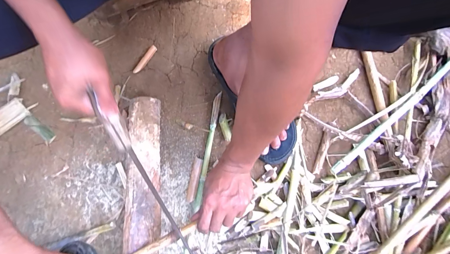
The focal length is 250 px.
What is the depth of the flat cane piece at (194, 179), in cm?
50.4
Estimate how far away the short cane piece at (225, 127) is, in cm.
52.5
